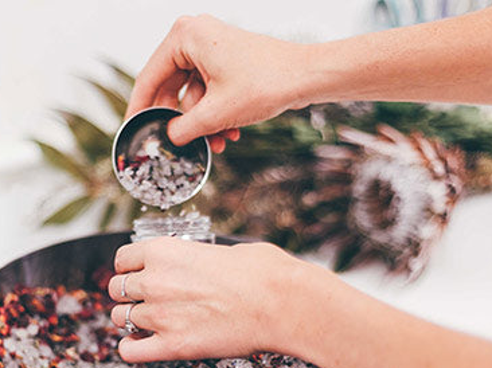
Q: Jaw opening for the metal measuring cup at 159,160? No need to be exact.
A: 65 mm
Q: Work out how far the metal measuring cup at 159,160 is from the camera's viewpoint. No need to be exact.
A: 872 mm
